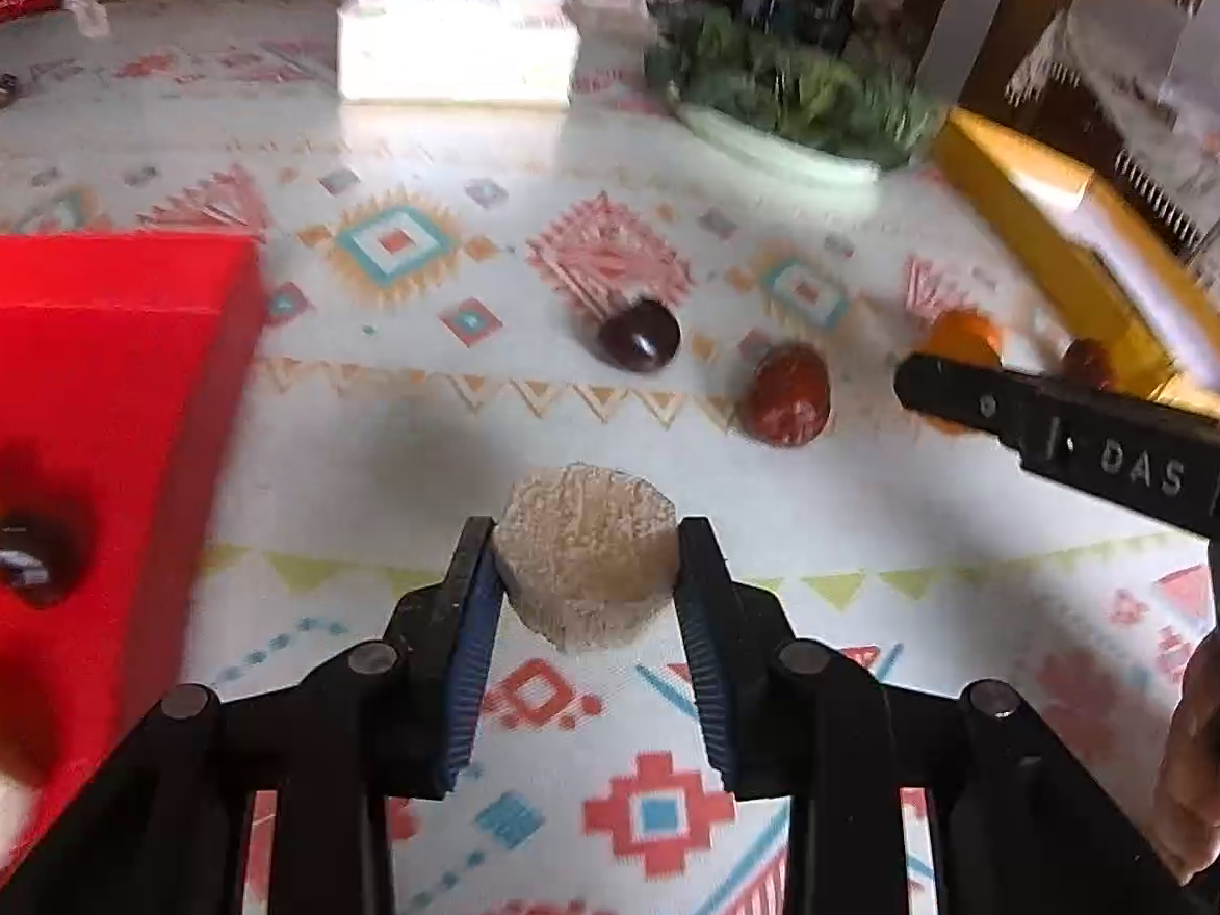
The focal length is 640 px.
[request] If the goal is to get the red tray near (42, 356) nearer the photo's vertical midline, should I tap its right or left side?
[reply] Left.
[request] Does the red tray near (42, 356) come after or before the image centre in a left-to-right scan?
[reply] Before.
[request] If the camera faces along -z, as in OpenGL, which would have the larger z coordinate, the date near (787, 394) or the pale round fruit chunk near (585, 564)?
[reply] The pale round fruit chunk.
